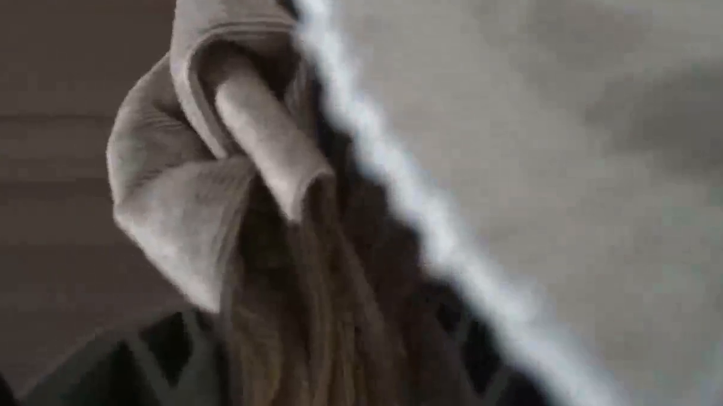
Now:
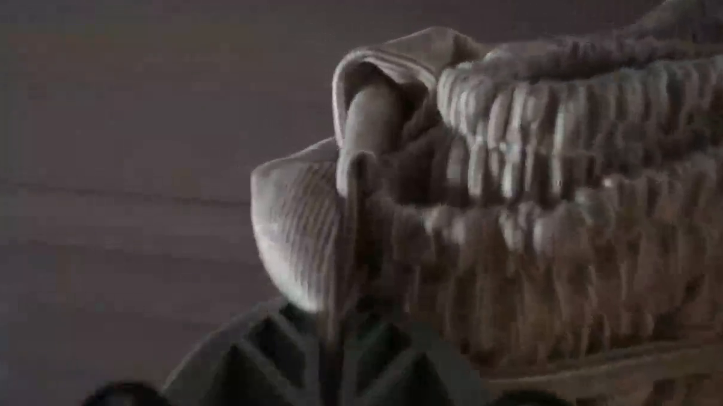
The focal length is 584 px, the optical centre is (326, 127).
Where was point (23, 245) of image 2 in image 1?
out of view
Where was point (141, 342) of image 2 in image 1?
out of view
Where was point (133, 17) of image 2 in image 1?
out of view
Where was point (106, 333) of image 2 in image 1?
out of view
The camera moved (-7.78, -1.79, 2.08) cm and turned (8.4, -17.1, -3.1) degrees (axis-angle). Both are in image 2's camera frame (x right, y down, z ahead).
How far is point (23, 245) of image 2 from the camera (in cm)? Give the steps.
Match in image 1: out of view, so can't triangulate
Estimated depth ≈ 117.8 cm
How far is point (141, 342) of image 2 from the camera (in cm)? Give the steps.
Match in image 1: out of view, so can't triangulate
Estimated depth ≈ 128.0 cm
